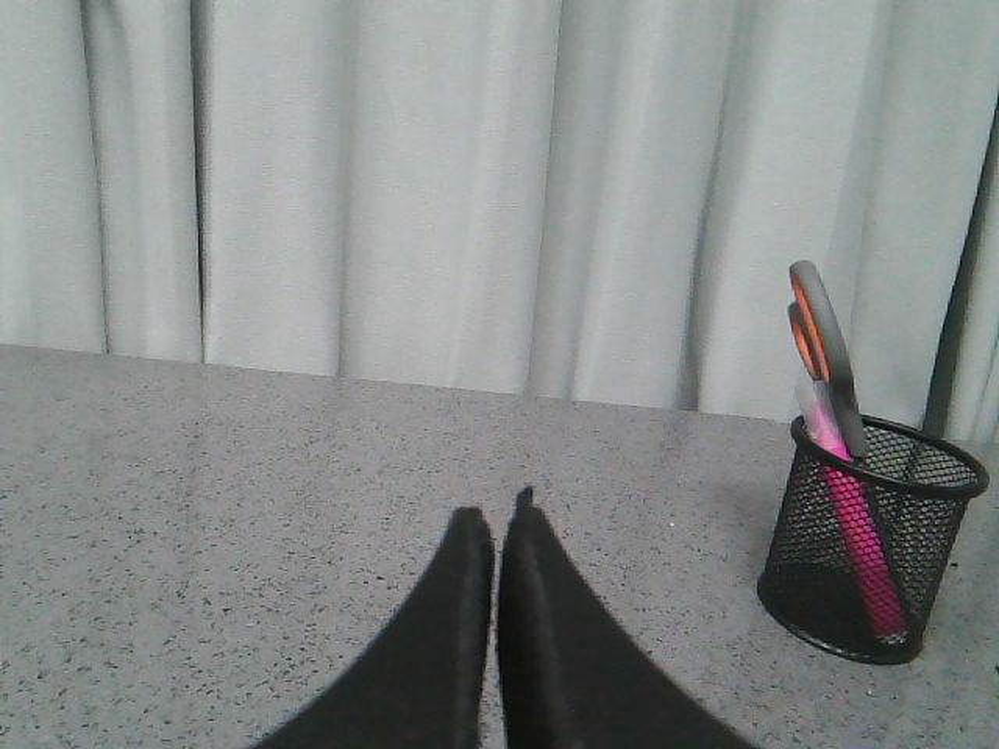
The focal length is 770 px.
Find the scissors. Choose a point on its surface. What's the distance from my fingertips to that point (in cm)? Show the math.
Where the fingertips would meet: at (497, 562), depth ≈ 11.6 cm
Scissors: at (820, 342), depth ≈ 38.8 cm
Forward = object depth - fingertip depth = 38.8 - 11.6 = 27.2 cm
Right of the fingertips ≈ 16.1 cm
Down from the fingertips ≈ -3.3 cm
Distance = √(forward² + right² + down²) = √(27.2² + 16.1² + (-3.3)²) = 31.8 cm
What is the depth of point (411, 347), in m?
0.65
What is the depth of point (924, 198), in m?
0.67
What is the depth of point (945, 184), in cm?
66.2
